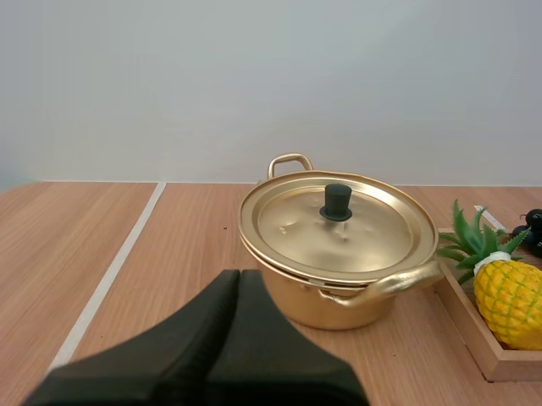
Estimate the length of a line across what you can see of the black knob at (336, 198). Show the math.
Actual span: about 3.2 cm
Edges: (336, 183), (336, 221)
Apparent span = 221 - 183 = 38 px
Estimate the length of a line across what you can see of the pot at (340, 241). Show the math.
Actual span: about 18.9 cm
Edges: (283, 156), (387, 312)
Apparent span = sqrt((387 - 283)^2 + (312 - 156)^2) = 187 px
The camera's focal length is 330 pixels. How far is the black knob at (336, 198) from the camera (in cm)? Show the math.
Depth = focal length * actual span / apparent span = 330 * 3.2 / 38 = 27.8 cm
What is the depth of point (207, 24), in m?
0.387
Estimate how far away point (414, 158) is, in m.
0.486
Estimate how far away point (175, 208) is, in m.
0.437
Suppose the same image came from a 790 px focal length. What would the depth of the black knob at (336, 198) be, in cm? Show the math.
Depth = focal length * actual span / apparent span = 790 * 3.2 / 38 = 66.5 cm
